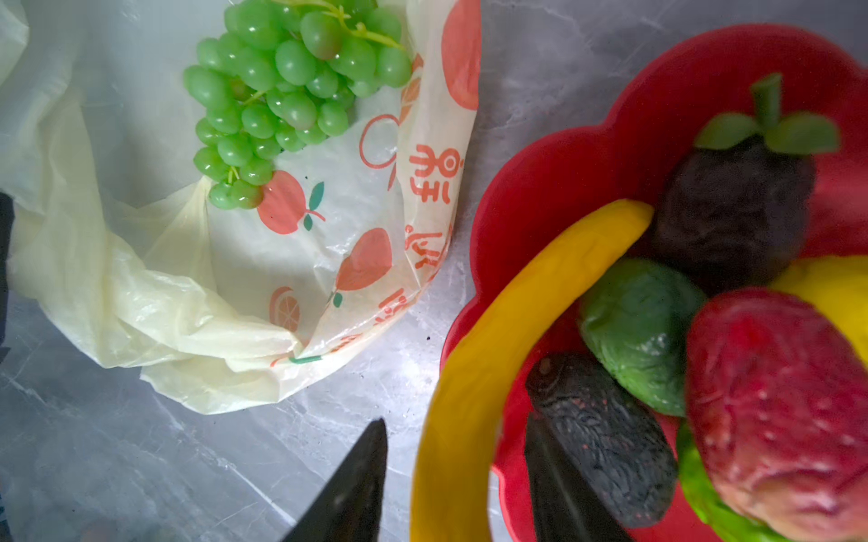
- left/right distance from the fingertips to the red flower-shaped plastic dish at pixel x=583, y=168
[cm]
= right 6.2
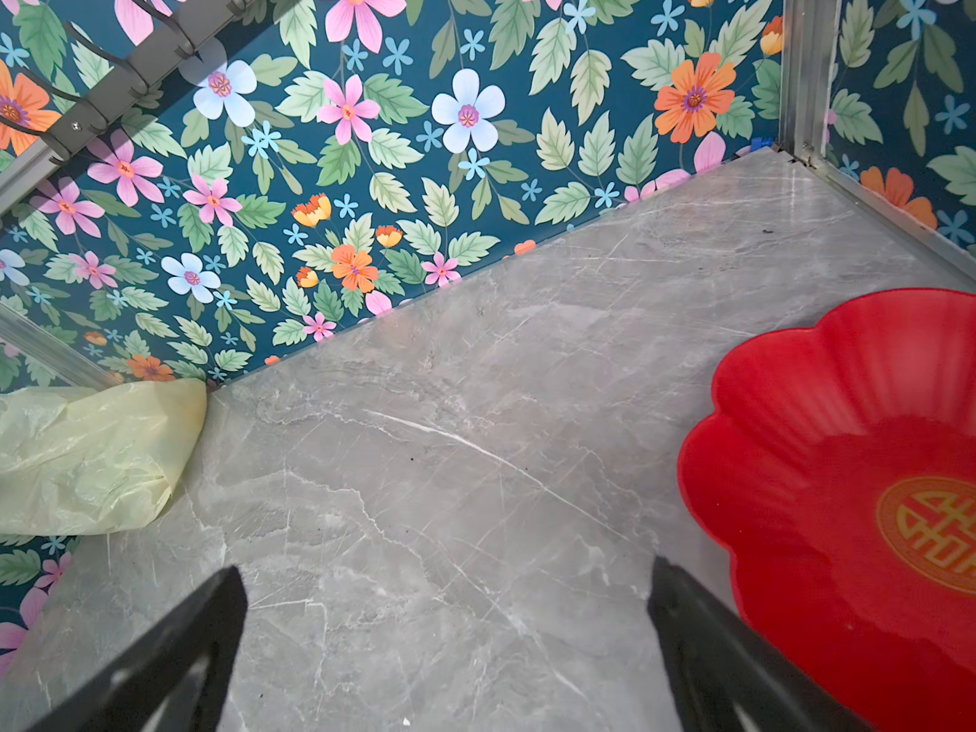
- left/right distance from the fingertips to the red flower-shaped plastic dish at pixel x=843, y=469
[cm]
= right 25.9
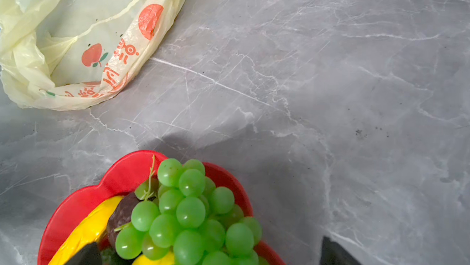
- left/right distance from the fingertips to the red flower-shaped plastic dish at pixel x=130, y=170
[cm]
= left 7.6
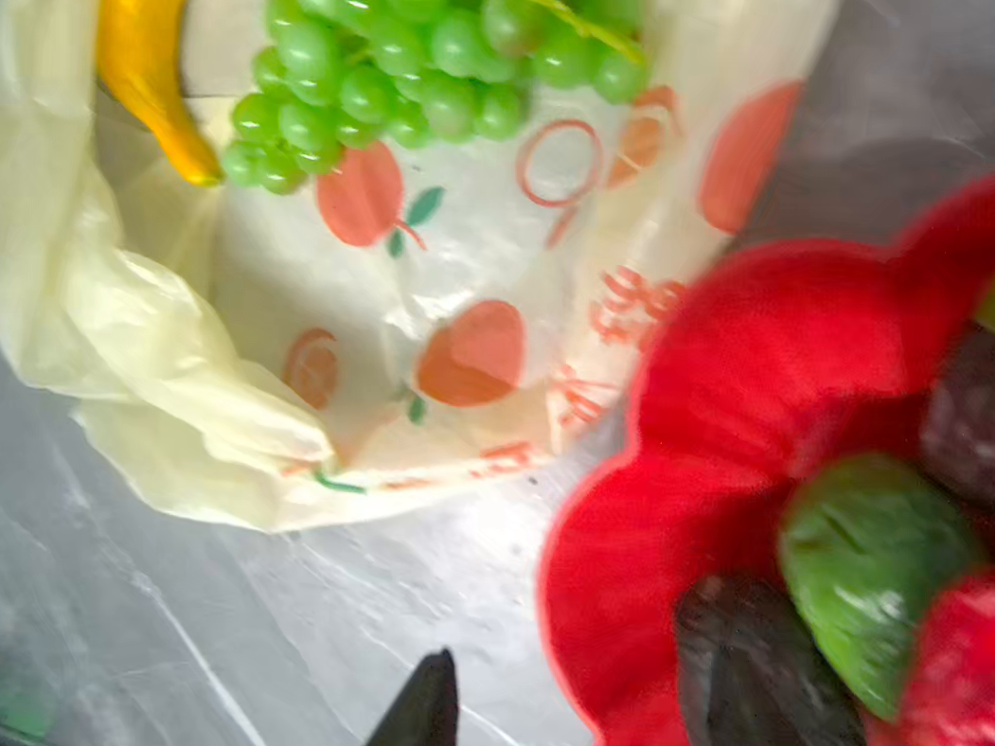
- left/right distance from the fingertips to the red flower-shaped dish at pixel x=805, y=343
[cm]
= right 7.3
